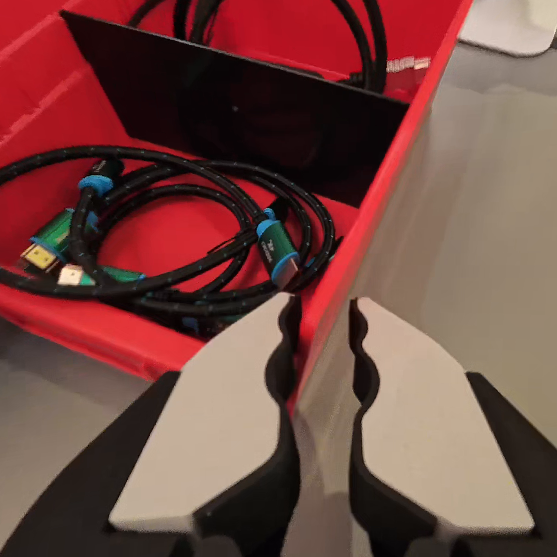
3D distance between the spot at (470, 316) and the spot at (146, 241) ... 19.5 centimeters
the spot at (56, 103) depth (from camera) ... 25.6 centimeters
the spot at (470, 316) compared to the spot at (285, 7), nearer ... the spot at (470, 316)
farther item, the spot at (356, 171) vs the spot at (197, 197) ... the spot at (197, 197)
